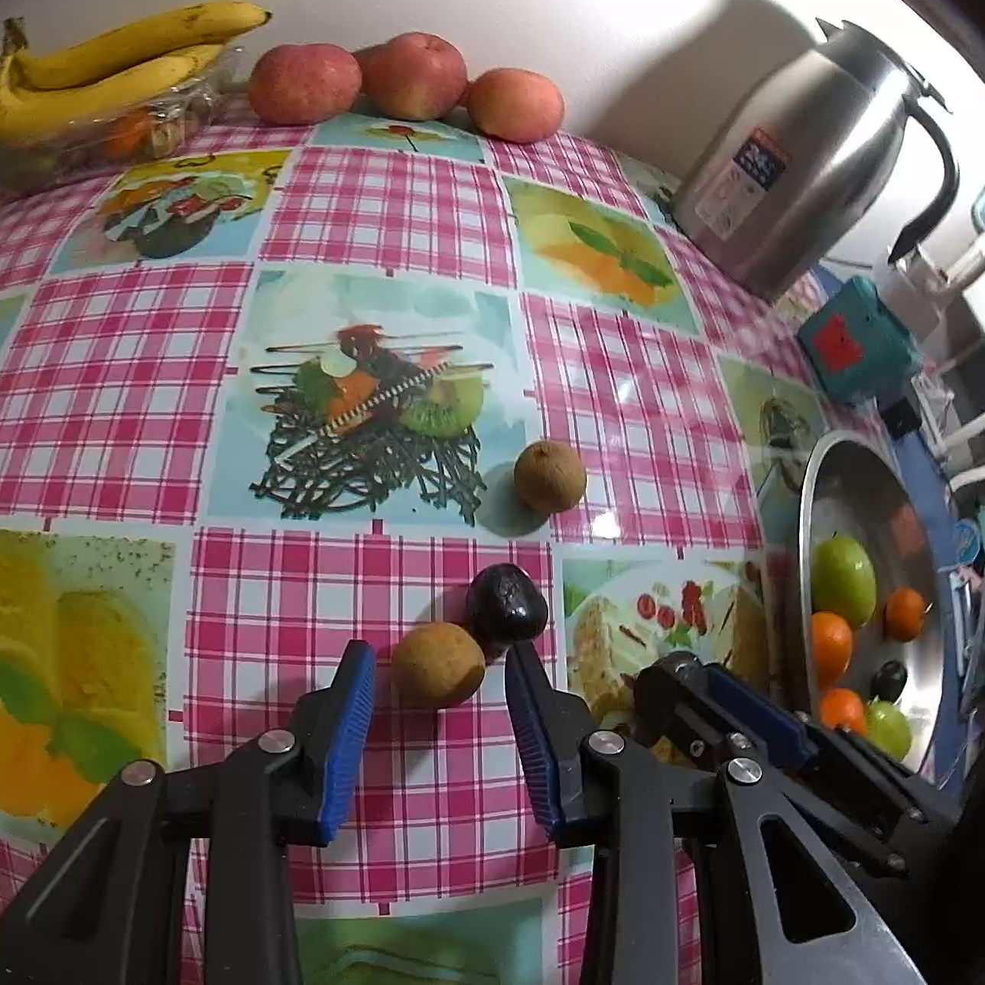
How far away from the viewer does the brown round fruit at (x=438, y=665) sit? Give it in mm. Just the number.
119
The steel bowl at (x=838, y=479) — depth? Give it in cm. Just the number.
20.8
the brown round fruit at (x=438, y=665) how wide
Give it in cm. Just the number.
2.5
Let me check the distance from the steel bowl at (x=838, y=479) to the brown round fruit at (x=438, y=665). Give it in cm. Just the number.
26.9
